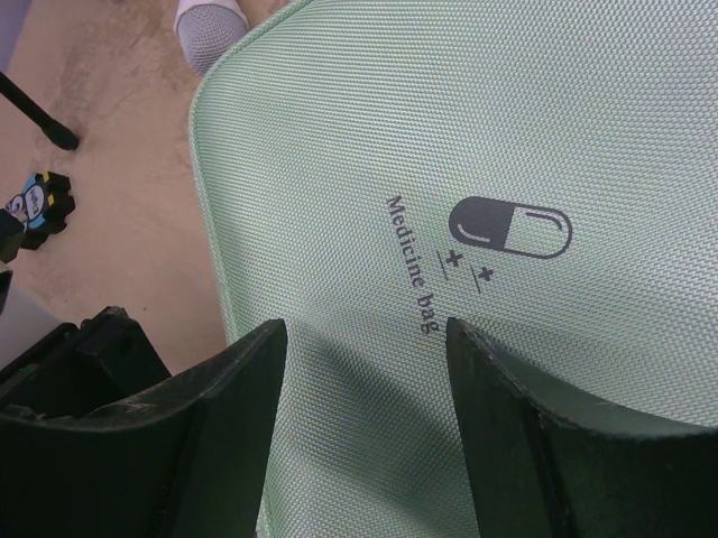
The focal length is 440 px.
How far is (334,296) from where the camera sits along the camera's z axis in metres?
0.16

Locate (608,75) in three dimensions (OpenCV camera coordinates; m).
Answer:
(0.071, -0.059, 0.129)

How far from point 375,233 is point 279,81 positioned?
0.08m

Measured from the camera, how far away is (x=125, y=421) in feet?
0.20

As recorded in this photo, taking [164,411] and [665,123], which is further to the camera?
[665,123]

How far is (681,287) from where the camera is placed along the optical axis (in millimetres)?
115

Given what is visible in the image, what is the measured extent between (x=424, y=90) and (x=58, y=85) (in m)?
0.44

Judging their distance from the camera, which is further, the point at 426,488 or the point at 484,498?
the point at 426,488

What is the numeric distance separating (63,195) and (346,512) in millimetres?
386

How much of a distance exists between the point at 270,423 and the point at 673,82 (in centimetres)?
15.0

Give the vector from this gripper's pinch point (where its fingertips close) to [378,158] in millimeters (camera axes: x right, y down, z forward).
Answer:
(5, -59, 7)

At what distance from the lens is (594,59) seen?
0.13 meters

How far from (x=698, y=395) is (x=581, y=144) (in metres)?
0.08

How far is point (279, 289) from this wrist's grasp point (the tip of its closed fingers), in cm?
3.9

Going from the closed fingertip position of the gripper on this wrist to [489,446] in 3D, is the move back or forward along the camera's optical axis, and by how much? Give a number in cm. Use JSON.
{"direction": "back", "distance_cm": 5.2}

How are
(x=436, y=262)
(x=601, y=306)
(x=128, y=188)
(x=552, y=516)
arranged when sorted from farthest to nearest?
(x=128, y=188) → (x=436, y=262) → (x=601, y=306) → (x=552, y=516)

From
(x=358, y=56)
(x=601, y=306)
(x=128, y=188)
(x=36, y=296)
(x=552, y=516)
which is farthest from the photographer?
(x=36, y=296)

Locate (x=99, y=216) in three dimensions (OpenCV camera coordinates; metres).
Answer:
(-0.231, -0.051, 0.375)

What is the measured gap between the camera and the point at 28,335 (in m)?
0.16

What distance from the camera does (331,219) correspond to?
0.529ft

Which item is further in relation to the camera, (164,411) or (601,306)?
(601,306)

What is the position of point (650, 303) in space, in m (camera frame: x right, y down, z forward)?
(0.076, 0.007, 0.117)

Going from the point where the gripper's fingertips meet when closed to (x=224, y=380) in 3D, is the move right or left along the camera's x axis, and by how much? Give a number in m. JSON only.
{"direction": "left", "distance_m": 0.028}

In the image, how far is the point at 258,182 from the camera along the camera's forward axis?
177 millimetres

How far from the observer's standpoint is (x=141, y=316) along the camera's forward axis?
0.34 metres

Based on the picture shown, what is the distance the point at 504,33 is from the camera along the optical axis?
143mm

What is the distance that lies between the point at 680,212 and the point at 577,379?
0.175 ft
